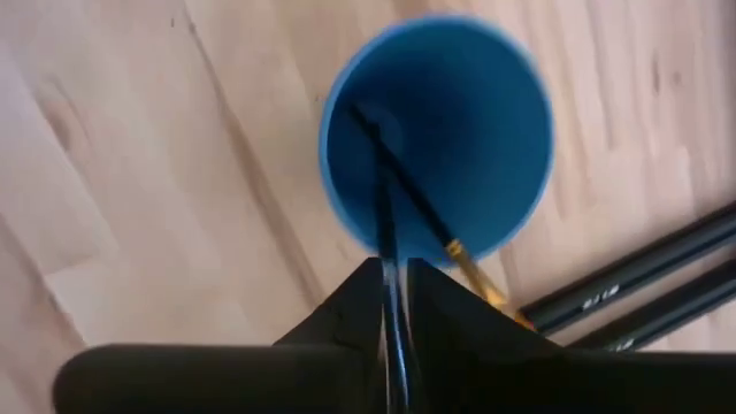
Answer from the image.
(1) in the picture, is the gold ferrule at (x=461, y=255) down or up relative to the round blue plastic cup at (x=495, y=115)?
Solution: down
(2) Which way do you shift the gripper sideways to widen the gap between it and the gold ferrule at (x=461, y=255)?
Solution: left
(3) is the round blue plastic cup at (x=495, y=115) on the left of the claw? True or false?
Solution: false
